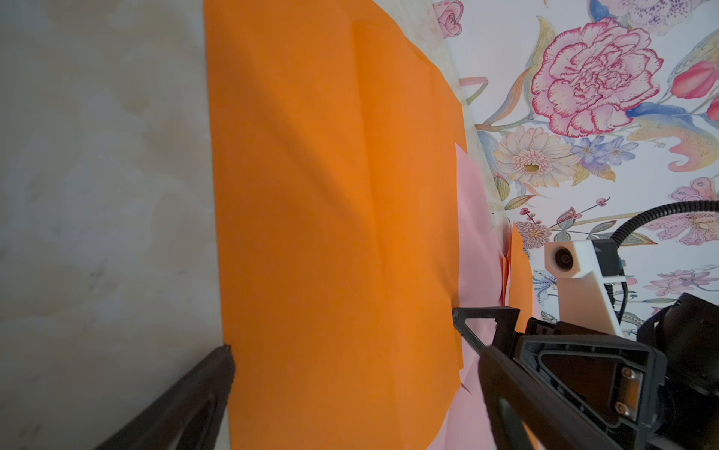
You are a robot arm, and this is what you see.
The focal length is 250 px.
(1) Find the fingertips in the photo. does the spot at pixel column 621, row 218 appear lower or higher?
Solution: higher
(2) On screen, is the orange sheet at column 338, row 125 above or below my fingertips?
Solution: above
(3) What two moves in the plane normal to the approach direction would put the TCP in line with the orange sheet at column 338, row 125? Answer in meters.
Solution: left by 0.011, then up by 0.065
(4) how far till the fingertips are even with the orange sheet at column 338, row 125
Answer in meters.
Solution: 0.107
